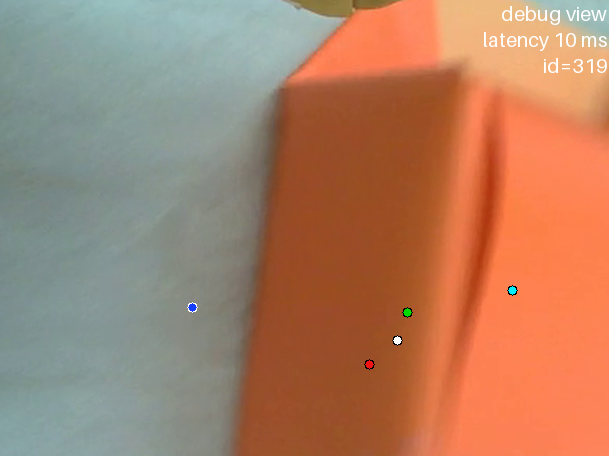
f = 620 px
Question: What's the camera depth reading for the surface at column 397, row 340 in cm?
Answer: 11.6

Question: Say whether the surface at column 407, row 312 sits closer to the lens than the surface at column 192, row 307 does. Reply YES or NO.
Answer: YES

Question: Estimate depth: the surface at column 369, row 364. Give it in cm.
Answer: 12.2

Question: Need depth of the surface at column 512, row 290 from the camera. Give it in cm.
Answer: 11.4

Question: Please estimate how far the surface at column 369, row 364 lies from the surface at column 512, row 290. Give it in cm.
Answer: 3.1

